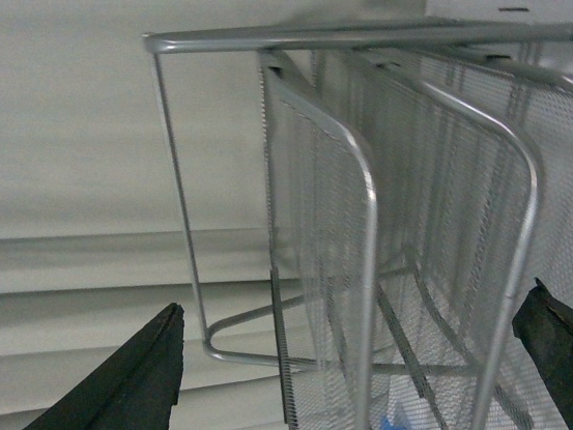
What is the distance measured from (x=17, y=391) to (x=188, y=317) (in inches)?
9.50

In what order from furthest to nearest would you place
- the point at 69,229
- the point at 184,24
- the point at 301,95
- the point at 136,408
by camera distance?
1. the point at 69,229
2. the point at 184,24
3. the point at 301,95
4. the point at 136,408

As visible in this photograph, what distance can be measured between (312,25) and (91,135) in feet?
0.840

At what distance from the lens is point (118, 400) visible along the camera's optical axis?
0.235ft

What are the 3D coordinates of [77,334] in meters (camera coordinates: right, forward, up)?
(-0.255, 0.511, -0.146)

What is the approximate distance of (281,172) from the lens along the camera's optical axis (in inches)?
18.93

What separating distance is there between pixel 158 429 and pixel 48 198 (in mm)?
450

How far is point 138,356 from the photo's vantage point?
0.080 m

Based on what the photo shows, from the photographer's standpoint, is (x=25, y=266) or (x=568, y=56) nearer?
(x=568, y=56)

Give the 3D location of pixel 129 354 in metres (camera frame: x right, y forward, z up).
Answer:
(-0.030, 0.080, -0.027)

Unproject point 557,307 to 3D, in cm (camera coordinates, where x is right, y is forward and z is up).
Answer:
(5.8, 8.6, -2.0)

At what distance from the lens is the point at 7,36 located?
0.386 m

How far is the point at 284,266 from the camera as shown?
1.632 feet

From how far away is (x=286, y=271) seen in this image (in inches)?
19.26

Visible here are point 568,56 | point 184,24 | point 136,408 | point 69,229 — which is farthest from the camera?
point 69,229

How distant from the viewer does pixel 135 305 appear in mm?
518

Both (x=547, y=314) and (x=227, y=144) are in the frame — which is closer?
(x=547, y=314)

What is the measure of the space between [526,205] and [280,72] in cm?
12.0

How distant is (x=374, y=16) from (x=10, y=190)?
42.9 cm

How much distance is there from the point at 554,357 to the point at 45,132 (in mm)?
478

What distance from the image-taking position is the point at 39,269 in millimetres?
486

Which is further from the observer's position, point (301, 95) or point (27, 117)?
point (27, 117)

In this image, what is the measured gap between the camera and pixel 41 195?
18.13 inches
